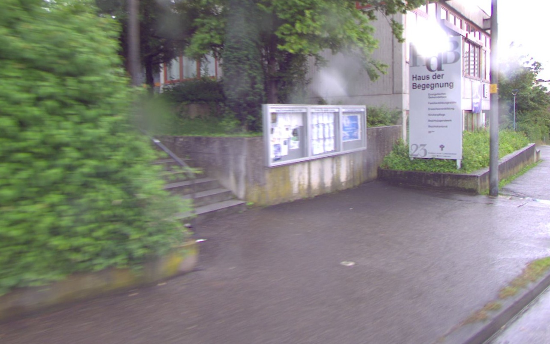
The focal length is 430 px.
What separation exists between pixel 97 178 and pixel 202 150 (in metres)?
4.34

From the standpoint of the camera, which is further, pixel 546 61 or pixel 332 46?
pixel 546 61

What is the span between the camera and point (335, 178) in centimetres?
966

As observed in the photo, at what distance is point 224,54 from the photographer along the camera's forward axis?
7.88 meters

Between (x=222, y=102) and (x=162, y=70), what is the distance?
827 centimetres

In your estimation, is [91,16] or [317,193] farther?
[317,193]

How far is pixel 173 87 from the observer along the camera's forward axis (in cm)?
1207

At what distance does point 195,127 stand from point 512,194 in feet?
24.0

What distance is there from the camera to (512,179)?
501 inches

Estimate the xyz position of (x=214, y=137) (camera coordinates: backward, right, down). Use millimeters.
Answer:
(-7587, -1094, -595)

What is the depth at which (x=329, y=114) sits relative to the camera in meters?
9.31

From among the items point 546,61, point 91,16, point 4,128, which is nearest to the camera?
point 4,128

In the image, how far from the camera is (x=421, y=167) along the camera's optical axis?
36.9 ft

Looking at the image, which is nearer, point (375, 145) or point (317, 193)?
point (317, 193)

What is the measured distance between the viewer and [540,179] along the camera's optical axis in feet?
42.8

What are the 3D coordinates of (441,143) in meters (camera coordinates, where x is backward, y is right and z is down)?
(-11.22, 4.33, -0.74)

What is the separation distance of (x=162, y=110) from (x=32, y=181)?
8943 mm

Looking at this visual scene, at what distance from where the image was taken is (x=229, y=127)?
839cm

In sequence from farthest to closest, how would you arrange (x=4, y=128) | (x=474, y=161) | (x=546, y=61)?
(x=546, y=61)
(x=474, y=161)
(x=4, y=128)

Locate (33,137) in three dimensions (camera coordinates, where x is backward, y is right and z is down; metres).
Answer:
(-3.10, -1.81, -0.24)

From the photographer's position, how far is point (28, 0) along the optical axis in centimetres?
341

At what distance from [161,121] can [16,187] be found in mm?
7015

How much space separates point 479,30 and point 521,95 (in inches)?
653
